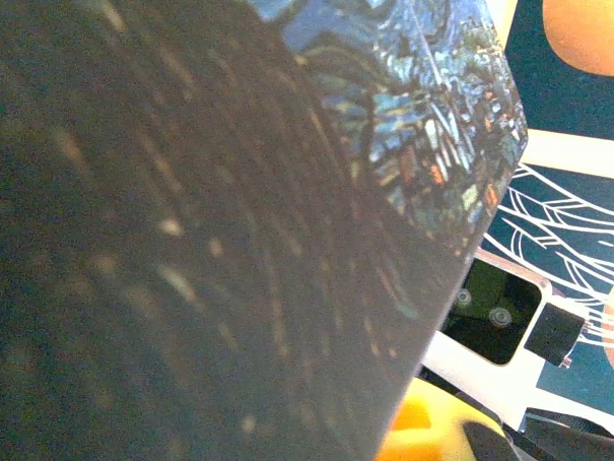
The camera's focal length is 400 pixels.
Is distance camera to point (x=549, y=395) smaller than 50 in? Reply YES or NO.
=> YES
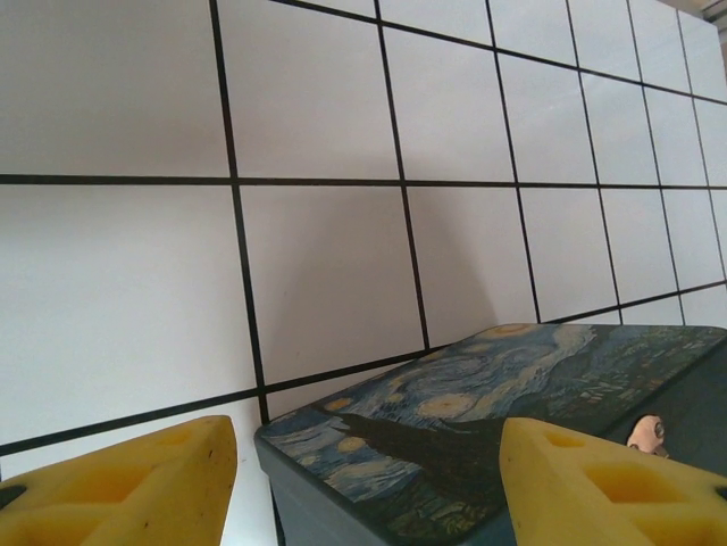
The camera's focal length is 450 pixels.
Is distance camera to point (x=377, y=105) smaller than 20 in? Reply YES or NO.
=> YES
